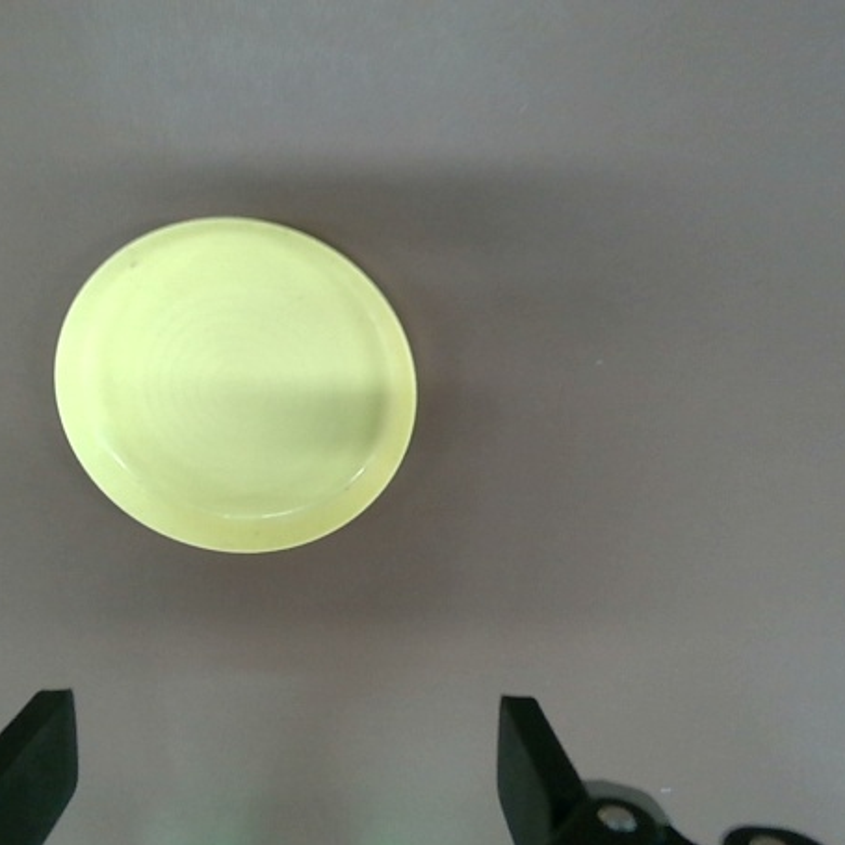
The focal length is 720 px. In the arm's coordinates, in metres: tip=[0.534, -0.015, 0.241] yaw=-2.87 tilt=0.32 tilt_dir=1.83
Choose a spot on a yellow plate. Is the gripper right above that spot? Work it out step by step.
Yellow plate: pixel (234, 366)
Spot straight below the gripper: (316, 372)
Offset right in the image ~ -0.043 m
Offset up in the image ~ 0.003 m
Image right, in the arm's axes = (cos(yaw), sin(yaw)) = (cos(-2.87), sin(-2.87)) = (-0.963, -0.268)
Image up, in the arm's axes = (-sin(yaw), cos(yaw)) = (0.268, -0.963)
Move = offset right * image right + offset up * image up = -0.043 * (-0.963, -0.268) + 0.003 * (0.268, -0.963) = (0.042, 0.009) m
New position = tip + move = (0.534, -0.015) + (0.042, 0.009) = (0.576, -0.006) m
Length of the move = sqrt(0.042**2 + 0.009**2) = 0.043 m
Lined up (within 0.02 m)? 0.043 >= 0.02, so no
